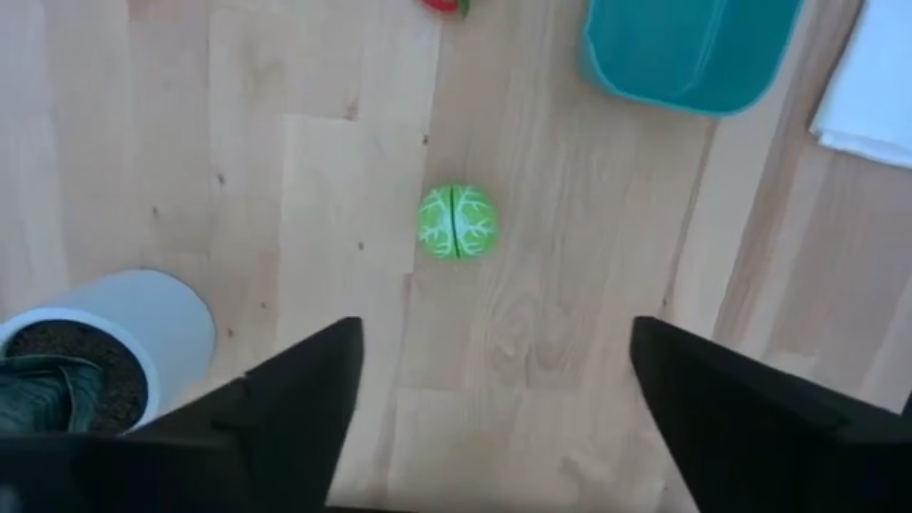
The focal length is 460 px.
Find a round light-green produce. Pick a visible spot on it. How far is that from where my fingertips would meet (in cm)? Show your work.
Where the fingertips would meet: at (502, 341), depth ≈ 11.0 cm
Round light-green produce: at (456, 223), depth ≈ 27.9 cm
Forward = object depth − fingertip depth = 27.9 − 11.0 = 16.9 cm
Right of the fingertips ≈ -1.2 cm
Down from the fingertips ≈ -4.2 cm
Straight-line distance = √(forward² + right² + down²) = √(16.9² + (-1.2)² + (-4.2)²) = 17.5 cm
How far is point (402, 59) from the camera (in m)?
0.286
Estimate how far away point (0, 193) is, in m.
0.294
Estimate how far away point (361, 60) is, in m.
0.285
